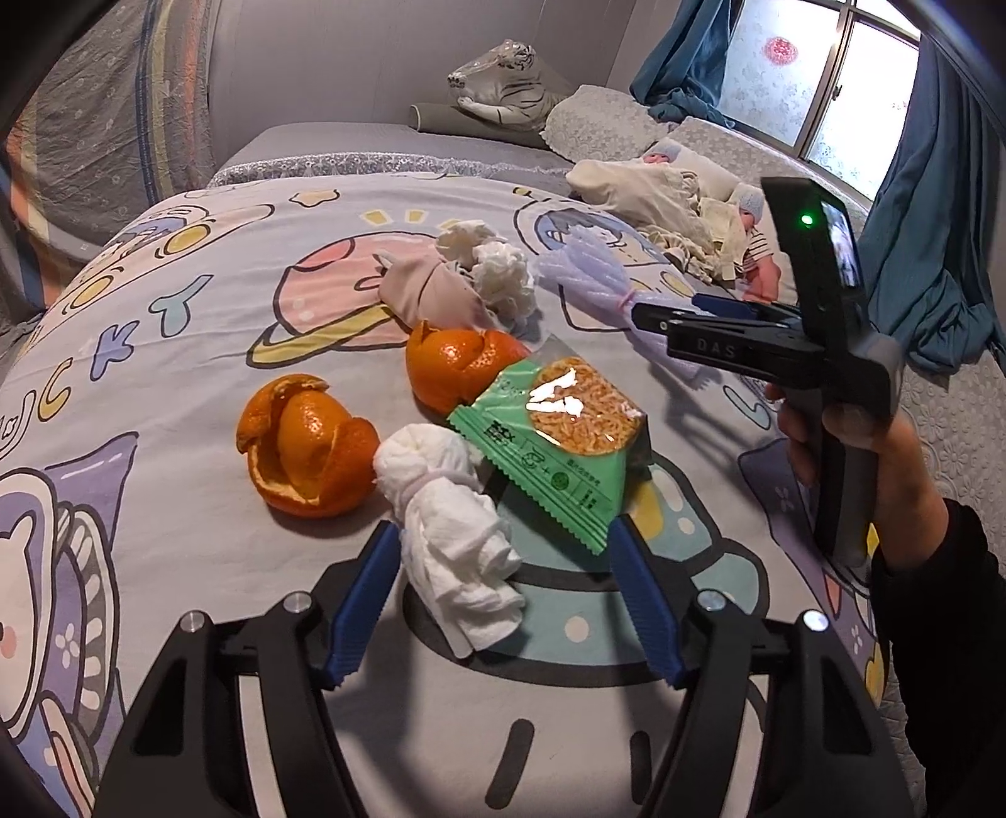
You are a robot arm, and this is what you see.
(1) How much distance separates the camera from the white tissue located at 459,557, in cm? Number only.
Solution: 10.1
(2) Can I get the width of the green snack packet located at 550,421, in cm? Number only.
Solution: 6.8
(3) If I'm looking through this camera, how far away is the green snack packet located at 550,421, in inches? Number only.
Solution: 5.9
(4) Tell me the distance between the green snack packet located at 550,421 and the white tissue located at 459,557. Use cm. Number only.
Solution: 6.8
